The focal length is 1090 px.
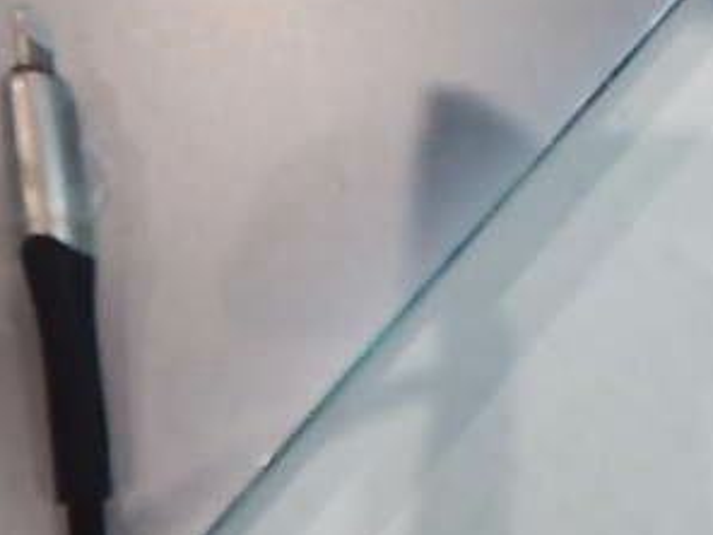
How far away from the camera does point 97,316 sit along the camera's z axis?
0.387 ft

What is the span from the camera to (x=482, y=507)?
0.139m

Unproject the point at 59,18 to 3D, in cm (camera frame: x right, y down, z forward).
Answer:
(-3.4, -2.9, 12.7)

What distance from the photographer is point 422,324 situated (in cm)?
14.5

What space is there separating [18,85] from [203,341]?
0.116 feet

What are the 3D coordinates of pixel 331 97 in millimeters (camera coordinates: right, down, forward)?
(-3, -20, 131)

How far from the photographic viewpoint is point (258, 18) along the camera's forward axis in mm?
132

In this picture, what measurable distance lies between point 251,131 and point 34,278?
30 millimetres

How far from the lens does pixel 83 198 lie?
12.1 cm

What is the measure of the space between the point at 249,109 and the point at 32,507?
0.166 feet

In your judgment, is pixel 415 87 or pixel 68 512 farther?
pixel 415 87

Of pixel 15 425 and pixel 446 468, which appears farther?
pixel 446 468

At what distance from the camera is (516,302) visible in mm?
148

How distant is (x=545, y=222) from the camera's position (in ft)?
0.502

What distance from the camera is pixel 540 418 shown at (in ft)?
0.472

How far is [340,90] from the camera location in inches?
5.19

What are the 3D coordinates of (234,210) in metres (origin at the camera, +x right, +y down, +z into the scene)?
(-0.014, -0.006, 0.125)

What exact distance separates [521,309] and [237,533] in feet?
0.158

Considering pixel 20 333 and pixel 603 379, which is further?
pixel 603 379
